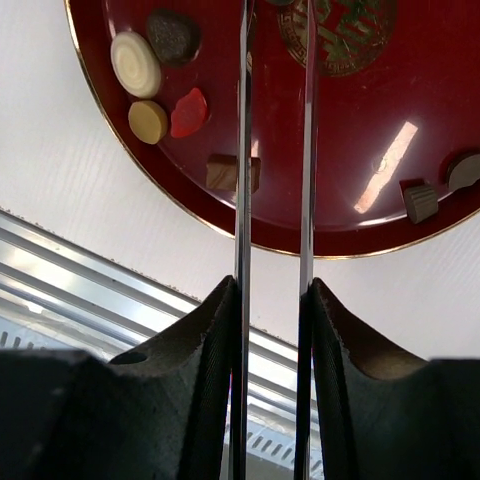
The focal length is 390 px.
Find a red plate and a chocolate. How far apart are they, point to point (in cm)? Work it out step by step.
Red plate: pixel (424, 87), depth ≈ 24.6 cm
Chocolate: pixel (173, 32), depth ≈ 22.5 cm
Offset across the image ≈ 15.5 cm
Depth offset = 24.6 - 22.5 = 2.1 cm
Distance = √(offset across the image² + depth offset²) = √(15.5² + 2.1²) = 15.6 cm
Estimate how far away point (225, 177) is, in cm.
25.6
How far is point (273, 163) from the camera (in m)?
0.267
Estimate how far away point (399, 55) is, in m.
0.240
